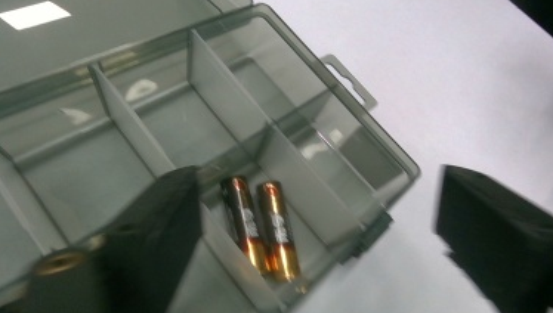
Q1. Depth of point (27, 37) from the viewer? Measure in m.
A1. Roughly 0.180 m from the viewpoint.

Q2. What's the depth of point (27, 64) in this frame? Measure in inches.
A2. 6.8 in or so.

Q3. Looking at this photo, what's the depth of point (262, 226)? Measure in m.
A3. 0.160 m, roughly.

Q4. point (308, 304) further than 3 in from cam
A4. yes

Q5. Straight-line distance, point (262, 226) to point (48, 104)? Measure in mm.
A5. Estimated: 125 mm.

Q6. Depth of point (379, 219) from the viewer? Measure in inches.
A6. Roughly 5.7 in.

